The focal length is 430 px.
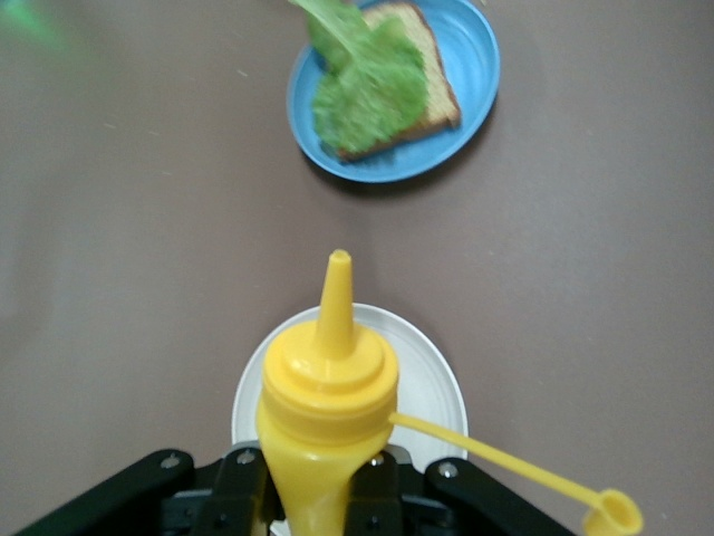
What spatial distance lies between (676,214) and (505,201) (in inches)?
4.83

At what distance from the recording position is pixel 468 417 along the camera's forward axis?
13.22 inches

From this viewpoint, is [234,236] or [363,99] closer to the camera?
[363,99]

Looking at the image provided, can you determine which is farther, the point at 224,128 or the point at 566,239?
the point at 224,128

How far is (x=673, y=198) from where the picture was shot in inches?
12.67

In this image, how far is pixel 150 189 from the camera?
19.37 inches

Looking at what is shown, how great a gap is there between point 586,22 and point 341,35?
21.3 centimetres

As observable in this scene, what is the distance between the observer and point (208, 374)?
41.8 cm

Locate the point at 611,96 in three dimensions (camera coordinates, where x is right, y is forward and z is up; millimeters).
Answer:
(207, 351, 142)

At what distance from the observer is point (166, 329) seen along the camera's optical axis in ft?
1.458

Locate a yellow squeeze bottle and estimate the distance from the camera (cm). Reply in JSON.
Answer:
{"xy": [328, 385], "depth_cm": 10.8}

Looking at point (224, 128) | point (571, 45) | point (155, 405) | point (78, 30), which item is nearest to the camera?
point (571, 45)

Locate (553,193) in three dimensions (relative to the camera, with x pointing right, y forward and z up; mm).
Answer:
(158, 350, 62)

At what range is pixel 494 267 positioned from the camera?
35.3 cm

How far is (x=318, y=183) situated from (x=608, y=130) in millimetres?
255

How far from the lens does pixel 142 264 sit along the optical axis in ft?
1.551

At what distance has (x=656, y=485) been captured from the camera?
290 mm

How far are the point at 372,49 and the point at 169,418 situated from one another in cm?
39.6
